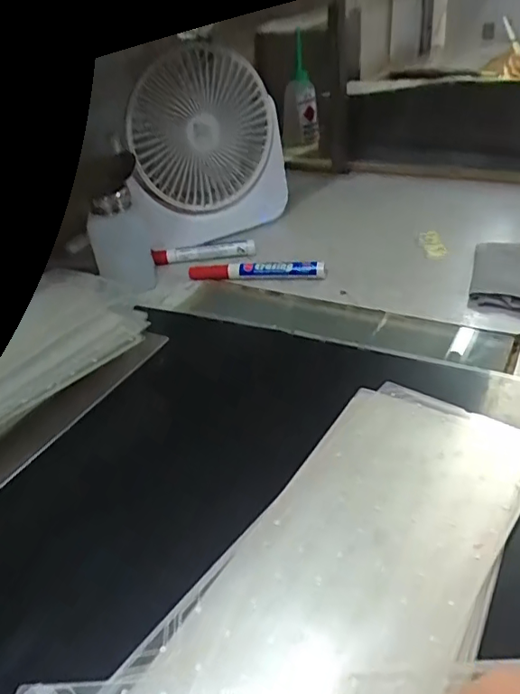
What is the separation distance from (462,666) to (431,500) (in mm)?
86

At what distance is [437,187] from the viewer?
0.722 meters

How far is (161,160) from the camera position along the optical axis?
599 mm

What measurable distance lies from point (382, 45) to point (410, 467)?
1418mm

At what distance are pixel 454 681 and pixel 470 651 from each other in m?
0.016

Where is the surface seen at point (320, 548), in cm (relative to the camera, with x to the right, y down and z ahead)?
(3.2, 10.5, 28.3)

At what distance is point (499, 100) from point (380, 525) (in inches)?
26.87

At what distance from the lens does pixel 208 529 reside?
32.3 cm

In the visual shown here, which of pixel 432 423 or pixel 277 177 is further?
pixel 277 177

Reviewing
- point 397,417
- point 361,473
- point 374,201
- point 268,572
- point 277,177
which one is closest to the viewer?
point 268,572

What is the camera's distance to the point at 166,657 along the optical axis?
0.797 feet

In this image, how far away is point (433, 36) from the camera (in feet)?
4.934

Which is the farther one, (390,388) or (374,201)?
(374,201)

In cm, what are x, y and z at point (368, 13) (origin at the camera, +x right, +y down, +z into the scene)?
(26.2, -80.4, 130.3)

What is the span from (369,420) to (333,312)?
160 mm

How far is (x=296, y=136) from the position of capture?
993 mm

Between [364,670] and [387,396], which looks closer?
[364,670]

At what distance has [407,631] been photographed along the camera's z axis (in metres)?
0.241

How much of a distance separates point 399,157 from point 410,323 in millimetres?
474

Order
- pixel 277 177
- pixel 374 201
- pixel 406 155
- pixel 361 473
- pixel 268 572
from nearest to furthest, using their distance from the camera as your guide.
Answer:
pixel 268 572 → pixel 361 473 → pixel 277 177 → pixel 374 201 → pixel 406 155

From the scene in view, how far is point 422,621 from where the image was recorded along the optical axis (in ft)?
0.801

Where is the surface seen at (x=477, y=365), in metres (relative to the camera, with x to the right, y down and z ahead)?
(0.164, 0.014, 0.409)

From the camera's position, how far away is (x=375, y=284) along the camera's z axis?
528mm
